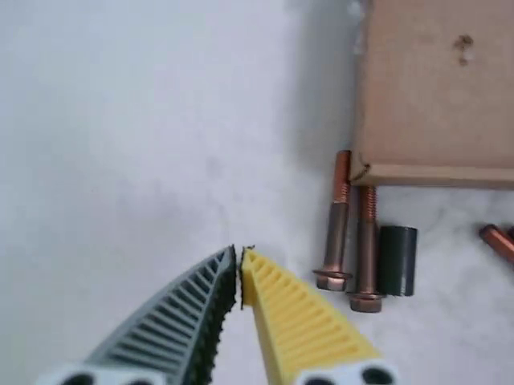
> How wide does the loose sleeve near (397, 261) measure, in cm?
1.8cm
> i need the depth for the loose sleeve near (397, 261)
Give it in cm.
18.1cm
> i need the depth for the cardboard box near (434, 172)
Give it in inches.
6.2in
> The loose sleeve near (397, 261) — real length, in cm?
3.4cm
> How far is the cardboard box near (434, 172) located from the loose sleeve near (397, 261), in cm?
5.0cm
